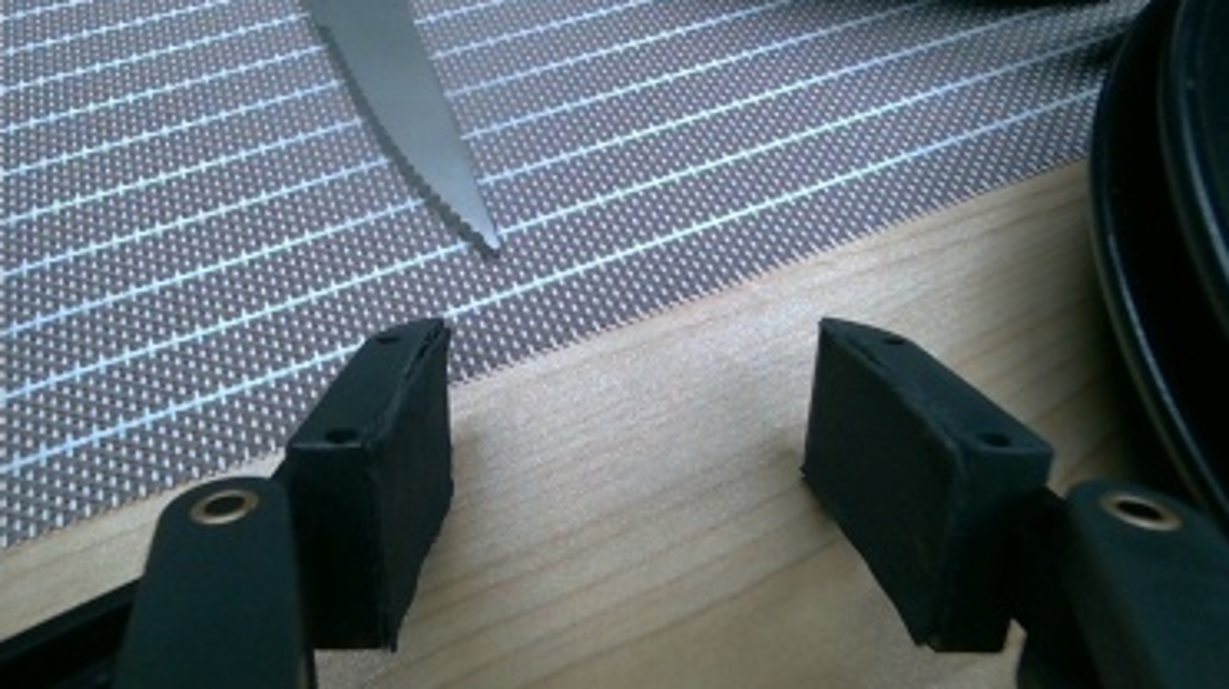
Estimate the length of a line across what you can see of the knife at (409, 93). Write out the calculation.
Real size ≈ 1.7 cm
Opposite edges: (363, 114), (439, 81)
Apparent size = √((439 − 363)² + (114 − 81)²) = 83 px
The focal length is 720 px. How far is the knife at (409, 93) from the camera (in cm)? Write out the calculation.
Distance from the camera = focal length × real size / apparent size = 720 × 1.7 / 83 = 14.7 cm
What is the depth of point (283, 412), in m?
0.112
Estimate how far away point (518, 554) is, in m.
0.101
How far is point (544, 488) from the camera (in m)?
0.106
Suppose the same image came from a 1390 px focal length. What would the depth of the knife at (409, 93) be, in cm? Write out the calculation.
Distance from the camera = focal length × real size / apparent size = 1390 × 1.7 / 83 = 28.5 cm
